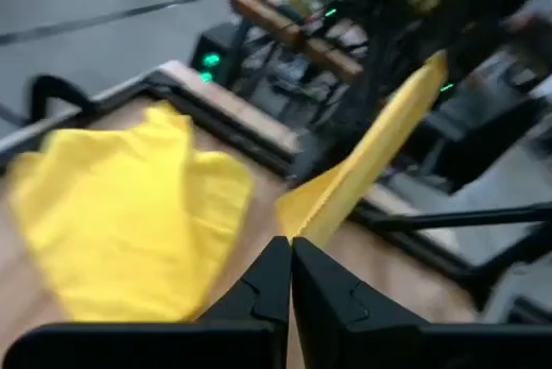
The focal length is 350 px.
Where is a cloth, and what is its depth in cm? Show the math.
Location: (130, 203)
Edge pixels: (29, 248), (250, 191)
Size in pixels = √((250 − 29)² + (248 − 191)²) = 228 px
Physical size ≈ 30.9 cm
Distance = focal length × physical size ÷ size in pixels = 350 × 30.9 ÷ 228 = 47.4 cm
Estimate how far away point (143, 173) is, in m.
0.479
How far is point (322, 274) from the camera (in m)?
0.078
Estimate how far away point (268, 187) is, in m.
0.604
